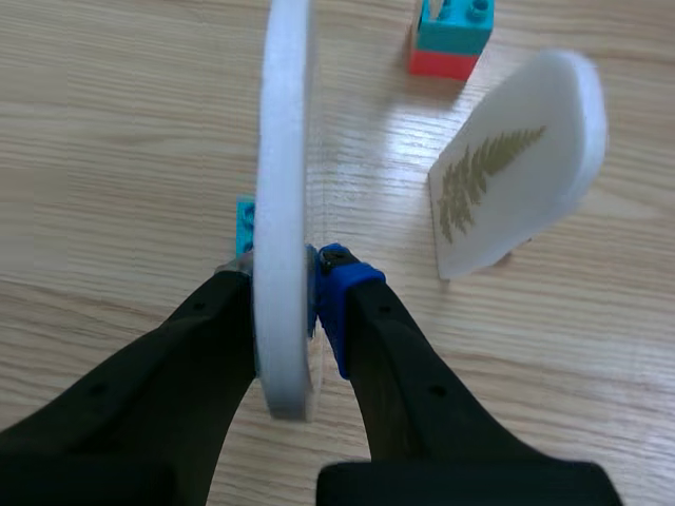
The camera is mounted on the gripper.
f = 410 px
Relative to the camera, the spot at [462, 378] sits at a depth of 20.0 centimetres.
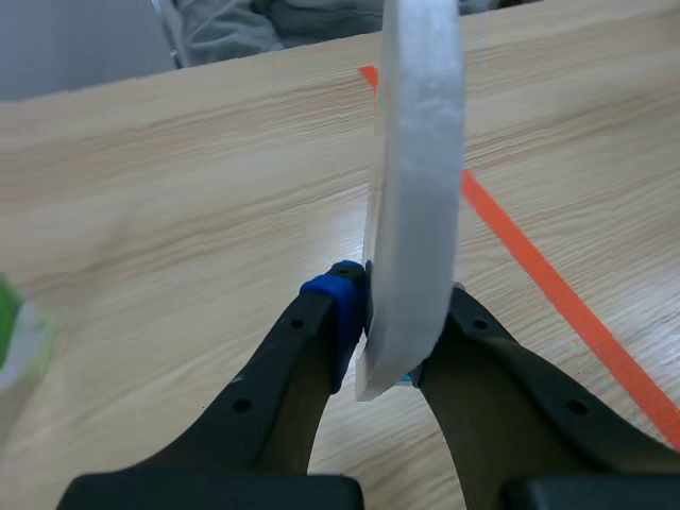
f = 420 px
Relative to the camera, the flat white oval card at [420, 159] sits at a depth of 6.5 centimetres.
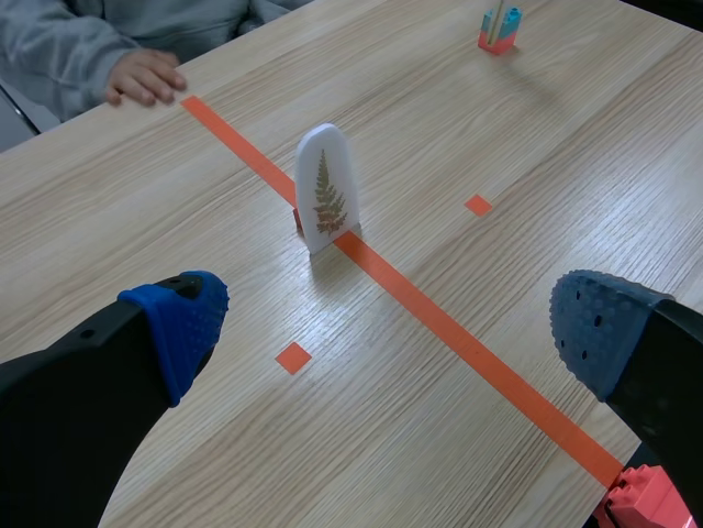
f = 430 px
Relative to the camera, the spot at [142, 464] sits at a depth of 28.9 centimetres.
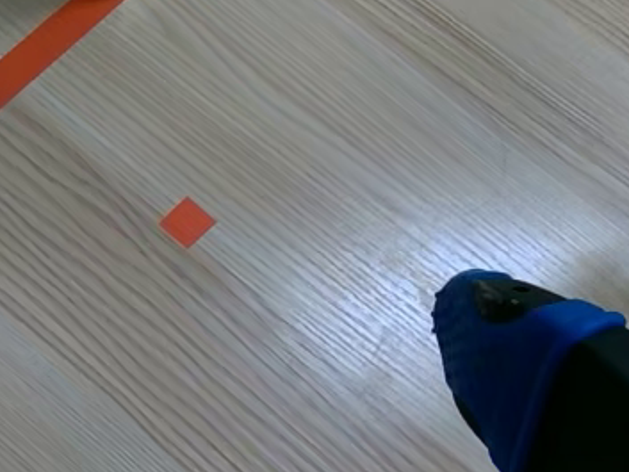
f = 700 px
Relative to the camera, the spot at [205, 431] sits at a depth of 30.2 centimetres.
